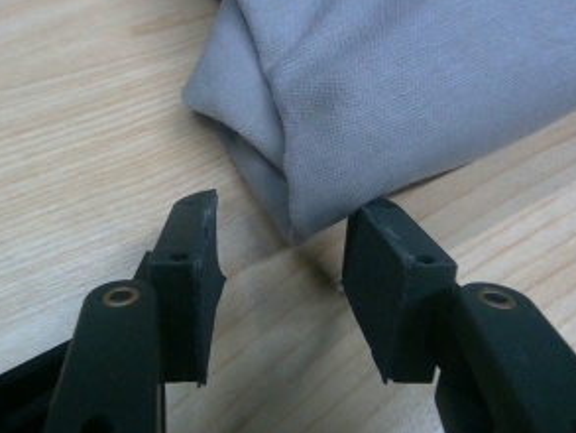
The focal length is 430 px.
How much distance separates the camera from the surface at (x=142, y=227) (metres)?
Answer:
approximately 0.119 metres
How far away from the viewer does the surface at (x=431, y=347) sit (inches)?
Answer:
approximately 3.0 inches
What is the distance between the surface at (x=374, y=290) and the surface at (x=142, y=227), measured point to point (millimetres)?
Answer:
approximately 68 millimetres
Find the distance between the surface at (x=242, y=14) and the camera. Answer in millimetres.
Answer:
approximately 101 millimetres
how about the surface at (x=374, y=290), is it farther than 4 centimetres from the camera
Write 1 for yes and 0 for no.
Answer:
1
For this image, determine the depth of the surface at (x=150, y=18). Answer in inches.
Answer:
approximately 6.4 inches
